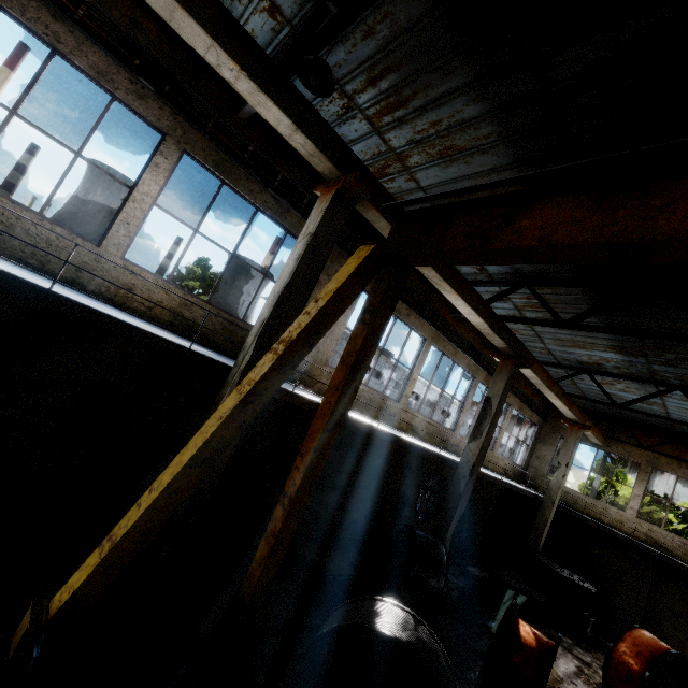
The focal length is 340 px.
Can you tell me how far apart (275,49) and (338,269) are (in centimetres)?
495

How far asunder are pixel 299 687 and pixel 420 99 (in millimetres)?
8835

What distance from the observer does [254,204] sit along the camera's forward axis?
26.9ft

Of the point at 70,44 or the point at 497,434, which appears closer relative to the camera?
the point at 70,44

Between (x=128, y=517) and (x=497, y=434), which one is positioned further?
(x=497, y=434)

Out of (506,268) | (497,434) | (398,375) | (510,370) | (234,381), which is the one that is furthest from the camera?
(398,375)

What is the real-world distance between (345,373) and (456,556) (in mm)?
14885

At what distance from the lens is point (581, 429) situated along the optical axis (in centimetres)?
1562

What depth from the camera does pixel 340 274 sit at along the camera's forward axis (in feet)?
15.1

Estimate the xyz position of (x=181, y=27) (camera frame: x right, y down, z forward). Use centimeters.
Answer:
(-211, -409, 445)

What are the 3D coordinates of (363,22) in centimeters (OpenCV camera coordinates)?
(30, -485, 518)

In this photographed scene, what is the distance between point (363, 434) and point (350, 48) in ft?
32.6

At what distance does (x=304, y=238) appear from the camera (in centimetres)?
591

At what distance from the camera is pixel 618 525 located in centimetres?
1675

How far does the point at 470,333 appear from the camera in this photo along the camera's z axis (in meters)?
14.5

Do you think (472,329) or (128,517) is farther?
(472,329)

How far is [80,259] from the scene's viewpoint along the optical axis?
251 inches

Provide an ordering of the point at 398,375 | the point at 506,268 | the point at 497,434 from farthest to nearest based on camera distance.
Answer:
1. the point at 398,375
2. the point at 497,434
3. the point at 506,268

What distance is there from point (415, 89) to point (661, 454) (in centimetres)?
2031

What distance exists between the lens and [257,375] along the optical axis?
4.34 meters

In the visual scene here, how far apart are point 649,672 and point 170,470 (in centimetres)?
1237

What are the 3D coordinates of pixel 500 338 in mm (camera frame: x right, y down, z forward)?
(4547, -172, 10000)

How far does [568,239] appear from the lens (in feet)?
10.1
